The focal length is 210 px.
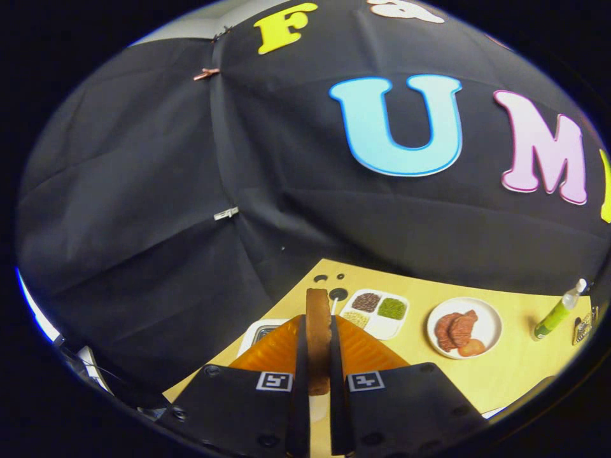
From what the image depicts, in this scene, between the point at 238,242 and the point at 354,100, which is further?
the point at 238,242

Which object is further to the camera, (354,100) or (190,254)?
(190,254)

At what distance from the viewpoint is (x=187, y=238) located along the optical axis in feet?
2.30

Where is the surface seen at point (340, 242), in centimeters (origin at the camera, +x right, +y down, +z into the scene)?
(11.9, 5.0, 69.8)

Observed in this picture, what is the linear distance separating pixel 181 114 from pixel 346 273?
973mm

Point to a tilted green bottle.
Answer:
(557,313)

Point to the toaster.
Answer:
[260,332]

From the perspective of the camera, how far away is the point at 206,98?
2.289 ft

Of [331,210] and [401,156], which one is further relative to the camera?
[331,210]

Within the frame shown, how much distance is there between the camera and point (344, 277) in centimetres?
61.2

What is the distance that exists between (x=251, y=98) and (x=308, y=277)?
768 millimetres

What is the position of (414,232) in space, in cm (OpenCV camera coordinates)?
(29.8, 0.9, 52.0)

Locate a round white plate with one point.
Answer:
(489, 321)

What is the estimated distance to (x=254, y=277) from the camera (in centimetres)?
94.4

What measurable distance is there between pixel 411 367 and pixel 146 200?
81.3cm

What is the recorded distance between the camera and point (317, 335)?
4.19 inches

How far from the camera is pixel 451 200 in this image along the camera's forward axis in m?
0.42

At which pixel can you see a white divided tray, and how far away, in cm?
(382, 326), 40.6 cm

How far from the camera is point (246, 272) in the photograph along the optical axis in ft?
2.98

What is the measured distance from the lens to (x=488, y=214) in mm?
364

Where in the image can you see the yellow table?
[506, 375]

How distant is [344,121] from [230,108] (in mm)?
527
